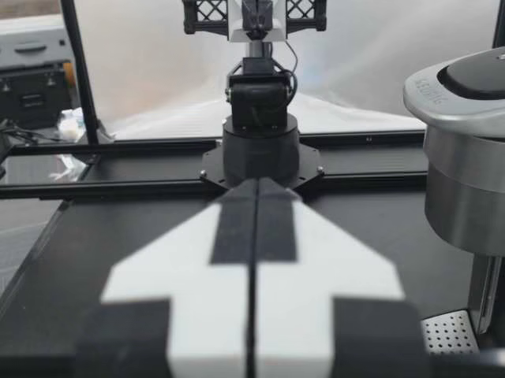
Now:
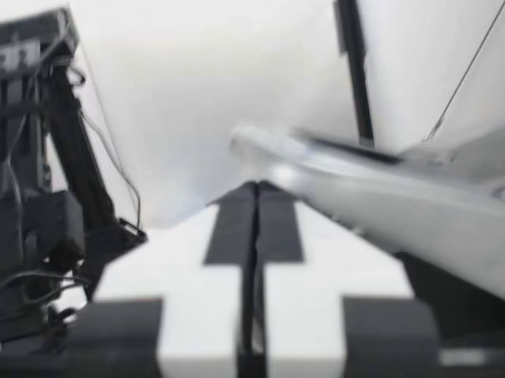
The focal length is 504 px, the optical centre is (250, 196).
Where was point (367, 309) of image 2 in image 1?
on the gripper
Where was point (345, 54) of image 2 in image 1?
out of view
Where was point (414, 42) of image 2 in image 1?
out of view
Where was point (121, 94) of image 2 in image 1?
out of view
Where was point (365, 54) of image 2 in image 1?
out of view
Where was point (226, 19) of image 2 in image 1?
out of view
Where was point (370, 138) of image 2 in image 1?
[504, 39]
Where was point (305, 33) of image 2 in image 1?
out of view
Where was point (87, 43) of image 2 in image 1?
out of view
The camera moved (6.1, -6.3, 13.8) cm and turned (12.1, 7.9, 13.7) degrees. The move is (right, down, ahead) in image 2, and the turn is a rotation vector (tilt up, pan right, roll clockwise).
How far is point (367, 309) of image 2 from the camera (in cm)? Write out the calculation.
Same point in image 1: it moves with the camera, so can't triangulate
Depth by eye ~ 6.3 cm
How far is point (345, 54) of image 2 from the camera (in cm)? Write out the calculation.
Same point in image 1: out of view, so can't triangulate
Depth by eye ~ 73.6 cm
